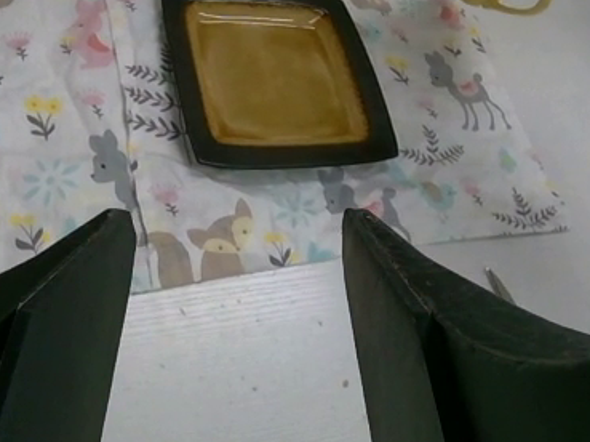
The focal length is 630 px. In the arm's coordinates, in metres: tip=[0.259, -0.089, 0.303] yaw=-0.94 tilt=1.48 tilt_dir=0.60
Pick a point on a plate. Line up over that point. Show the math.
Plate: pixel (277, 85)
Where the gripper would land: (94, 432)
Offset right in the image: about 0.123 m
Offset up in the image: about 0.298 m
Image right, in the arm's axes = (cos(yaw), sin(yaw)) = (cos(-0.94), sin(-0.94)) = (0.590, -0.808)
Image up, in the arm's axes = (-sin(yaw), cos(yaw)) = (0.808, 0.590)
Move = offset right * image right + offset up * image up = 0.123 * (0.590, -0.808) + 0.298 * (0.808, 0.590) = (0.313, 0.076) m
Target = tip + move = (0.259, -0.089) + (0.313, 0.076) = (0.572, -0.013) m
Distance to move = sqrt(0.313^2 + 0.076^2) = 0.322 m
Already lined up (within 0.02 m)? 0.322 >= 0.02, so no
